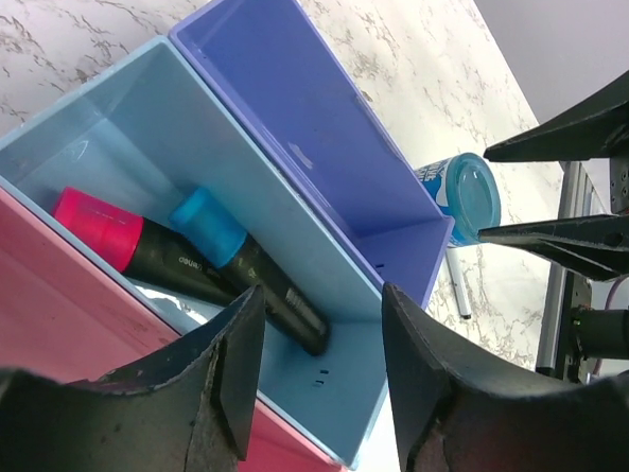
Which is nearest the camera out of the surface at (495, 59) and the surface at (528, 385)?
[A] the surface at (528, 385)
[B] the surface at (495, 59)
[A] the surface at (528, 385)
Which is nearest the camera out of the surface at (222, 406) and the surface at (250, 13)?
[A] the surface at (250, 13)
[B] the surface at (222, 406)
[B] the surface at (222, 406)
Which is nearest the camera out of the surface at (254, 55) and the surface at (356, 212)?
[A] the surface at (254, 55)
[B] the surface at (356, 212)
[A] the surface at (254, 55)
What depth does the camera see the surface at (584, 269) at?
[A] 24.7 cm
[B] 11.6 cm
[A] 24.7 cm
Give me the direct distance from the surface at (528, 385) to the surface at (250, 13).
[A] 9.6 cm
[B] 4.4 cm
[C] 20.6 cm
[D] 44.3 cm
[C] 20.6 cm
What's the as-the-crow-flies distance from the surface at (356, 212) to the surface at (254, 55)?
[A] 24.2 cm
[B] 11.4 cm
[B] 11.4 cm
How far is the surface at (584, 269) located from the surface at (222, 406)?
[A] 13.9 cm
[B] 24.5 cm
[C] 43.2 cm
[B] 24.5 cm
